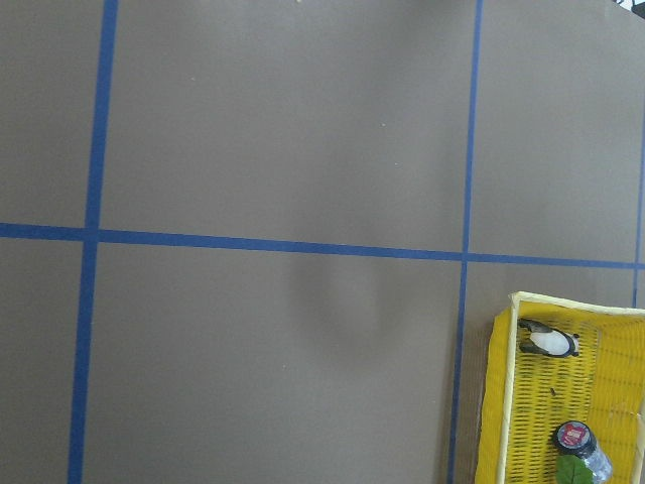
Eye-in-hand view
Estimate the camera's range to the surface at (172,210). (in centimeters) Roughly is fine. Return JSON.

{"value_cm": 39}

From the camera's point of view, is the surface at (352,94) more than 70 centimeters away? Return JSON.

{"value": false}

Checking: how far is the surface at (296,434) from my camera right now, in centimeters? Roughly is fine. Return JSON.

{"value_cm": 45}

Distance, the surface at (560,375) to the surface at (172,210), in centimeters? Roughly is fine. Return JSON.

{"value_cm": 56}

